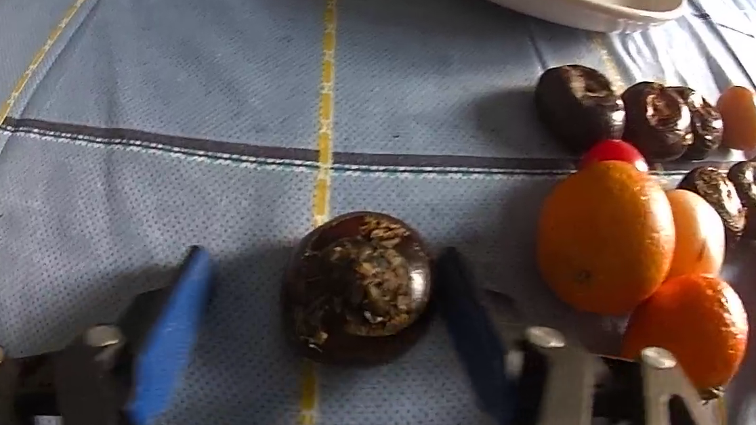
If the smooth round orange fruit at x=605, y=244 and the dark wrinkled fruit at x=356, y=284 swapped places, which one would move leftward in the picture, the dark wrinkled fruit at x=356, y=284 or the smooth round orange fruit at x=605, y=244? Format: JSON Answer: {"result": "the smooth round orange fruit"}
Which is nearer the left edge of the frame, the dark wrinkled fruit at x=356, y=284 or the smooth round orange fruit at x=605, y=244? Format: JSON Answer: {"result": "the dark wrinkled fruit"}
